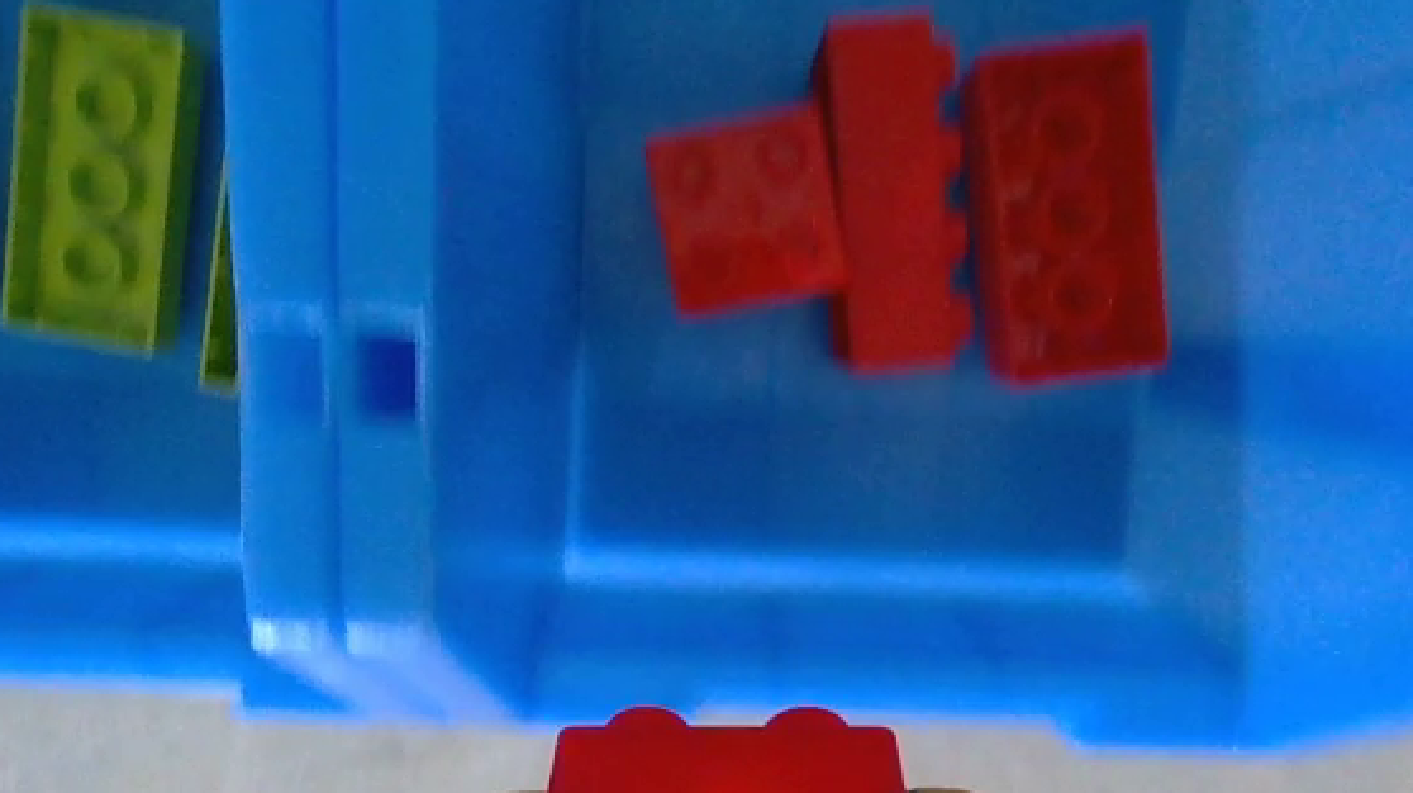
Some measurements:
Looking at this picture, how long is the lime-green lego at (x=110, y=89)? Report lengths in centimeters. ~6.5 cm.
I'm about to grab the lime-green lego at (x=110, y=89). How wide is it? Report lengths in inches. ~1.4 in.
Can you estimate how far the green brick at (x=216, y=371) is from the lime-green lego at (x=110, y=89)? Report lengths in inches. ~2.4 in.
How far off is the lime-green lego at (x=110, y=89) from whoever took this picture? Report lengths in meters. ~0.199 m.
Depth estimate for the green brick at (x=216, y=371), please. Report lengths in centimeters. ~19.9 cm.
